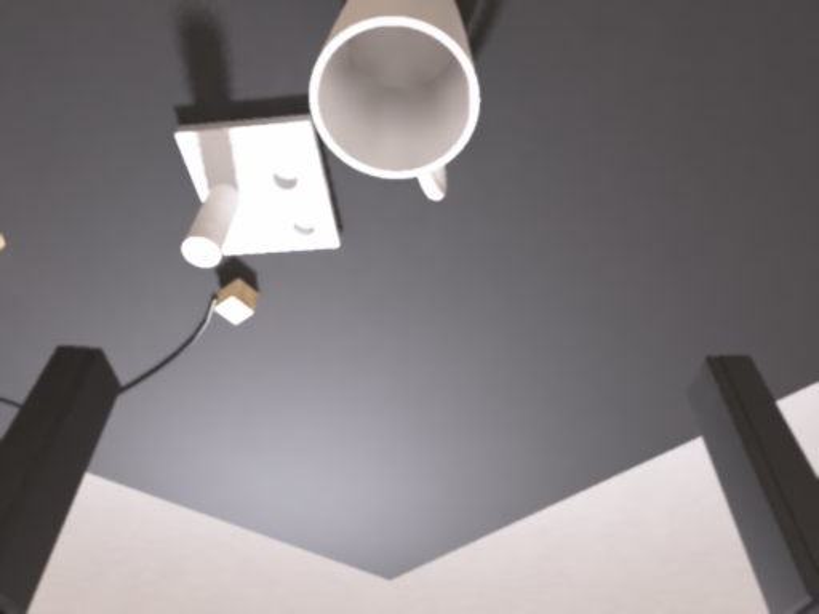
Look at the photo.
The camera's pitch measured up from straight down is 44 degrees.
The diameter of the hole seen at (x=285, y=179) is 20 mm.
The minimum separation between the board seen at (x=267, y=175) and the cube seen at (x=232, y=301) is 35 mm.
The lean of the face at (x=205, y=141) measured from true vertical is 90 degrees.
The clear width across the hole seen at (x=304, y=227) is 19 mm.
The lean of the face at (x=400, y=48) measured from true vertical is 90 degrees.
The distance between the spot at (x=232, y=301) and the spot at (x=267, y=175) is 127 mm.
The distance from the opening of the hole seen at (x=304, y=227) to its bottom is 5 mm.
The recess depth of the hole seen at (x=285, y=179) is 6 mm.
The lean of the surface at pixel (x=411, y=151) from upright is 2 degrees.
